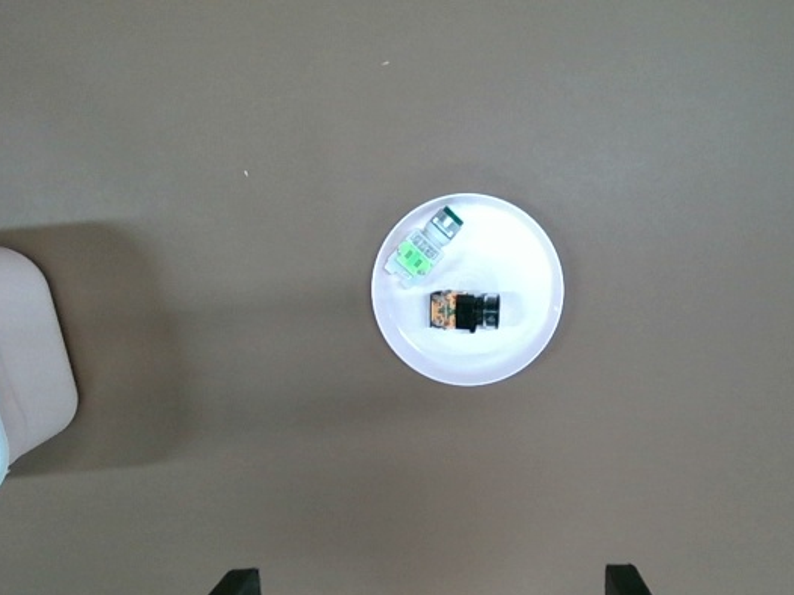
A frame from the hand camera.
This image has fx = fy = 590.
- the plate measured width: 18 cm
